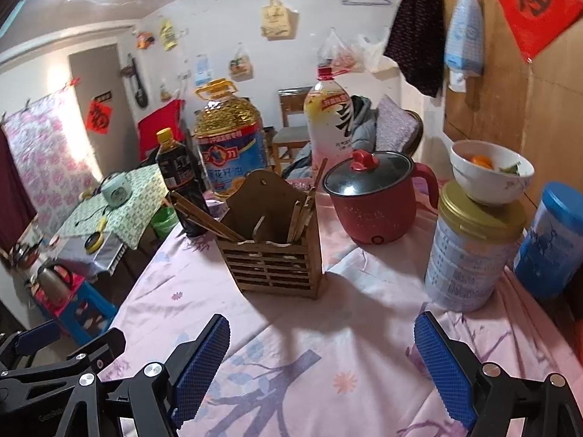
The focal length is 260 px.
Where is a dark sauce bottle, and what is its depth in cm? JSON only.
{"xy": [175, 163], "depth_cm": 47.0}
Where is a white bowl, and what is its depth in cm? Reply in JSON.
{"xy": [485, 186], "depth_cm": 25.0}
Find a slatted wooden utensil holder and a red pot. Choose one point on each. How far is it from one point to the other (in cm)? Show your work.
Slatted wooden utensil holder: at (290, 270), depth ≈ 38.6 cm
Red pot: at (369, 188), depth ≈ 40.5 cm
Difference in the image plane ≈ 17.8 cm
Depth difference = 40.5 − 38.6 = 1.9 cm
Straight-line distance = √(difference in the image plane² + depth difference²) = √(17.8² + 1.9²) = 17.9 cm
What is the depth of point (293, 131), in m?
2.27
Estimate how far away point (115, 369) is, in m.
0.31
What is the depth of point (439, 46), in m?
0.81
